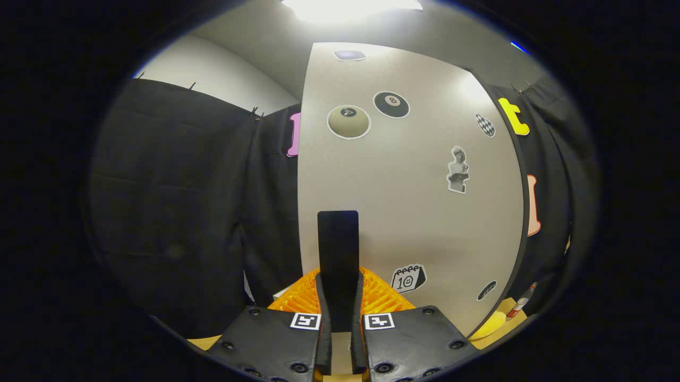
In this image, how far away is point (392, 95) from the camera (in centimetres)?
19.4

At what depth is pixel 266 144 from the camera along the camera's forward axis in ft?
3.08

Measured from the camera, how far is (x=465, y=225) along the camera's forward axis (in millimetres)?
188

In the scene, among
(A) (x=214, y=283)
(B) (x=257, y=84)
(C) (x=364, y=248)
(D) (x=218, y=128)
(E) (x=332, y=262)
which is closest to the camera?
(E) (x=332, y=262)

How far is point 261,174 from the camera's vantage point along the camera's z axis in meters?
0.90

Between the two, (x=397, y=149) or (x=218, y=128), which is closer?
(x=397, y=149)

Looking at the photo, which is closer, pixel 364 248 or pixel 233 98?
pixel 364 248

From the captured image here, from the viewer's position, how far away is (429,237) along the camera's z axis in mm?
182

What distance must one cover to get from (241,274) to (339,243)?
100.2cm

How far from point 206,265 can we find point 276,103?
207.7cm

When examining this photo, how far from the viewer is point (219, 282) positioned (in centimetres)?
65.6

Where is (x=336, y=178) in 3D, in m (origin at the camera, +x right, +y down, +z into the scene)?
(-0.009, -0.023, 0.176)

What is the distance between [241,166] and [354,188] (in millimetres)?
995

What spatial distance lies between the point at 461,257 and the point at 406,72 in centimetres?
33.6

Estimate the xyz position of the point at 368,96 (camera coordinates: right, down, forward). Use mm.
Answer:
(31, -152, 191)

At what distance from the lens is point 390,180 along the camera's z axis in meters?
0.18

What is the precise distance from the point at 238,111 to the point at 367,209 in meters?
1.26

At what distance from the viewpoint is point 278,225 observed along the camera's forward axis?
83.6 centimetres

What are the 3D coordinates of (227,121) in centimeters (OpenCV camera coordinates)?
(-75.1, -56.3, 82.0)

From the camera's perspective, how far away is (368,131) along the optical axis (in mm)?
186

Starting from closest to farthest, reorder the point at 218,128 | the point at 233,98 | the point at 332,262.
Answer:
the point at 332,262 → the point at 218,128 → the point at 233,98

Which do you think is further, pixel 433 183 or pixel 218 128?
pixel 218 128

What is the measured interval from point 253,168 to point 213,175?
0.25 metres
